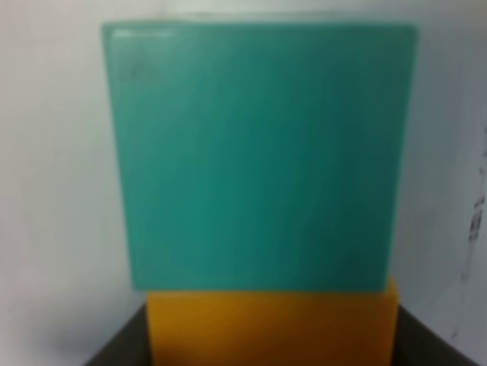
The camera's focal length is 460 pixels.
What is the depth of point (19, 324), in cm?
14.0
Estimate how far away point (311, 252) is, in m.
0.09
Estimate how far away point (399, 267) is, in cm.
13.6
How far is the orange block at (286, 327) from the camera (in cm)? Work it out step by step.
True size ~ 4.9 cm
Edge pixels: (149, 333), (395, 324)
Size in the image = sqrt((395 - 149)**2 + (333 - 324)**2) = 246 px
Depth = focal length * true size / size in the image = 460 * 4.9 / 246 = 9.2 cm
